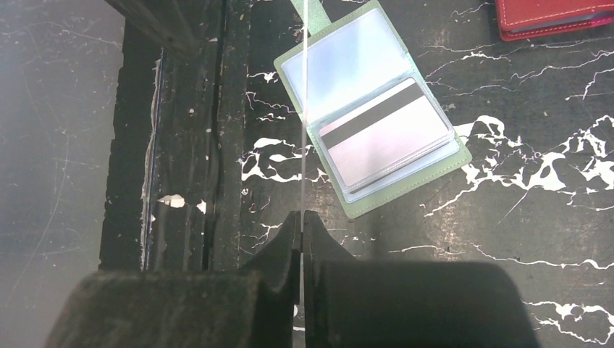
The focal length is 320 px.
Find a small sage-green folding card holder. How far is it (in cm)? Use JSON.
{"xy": [387, 141], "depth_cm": 24.2}
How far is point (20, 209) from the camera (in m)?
0.356
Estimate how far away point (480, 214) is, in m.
0.230
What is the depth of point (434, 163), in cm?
23.5
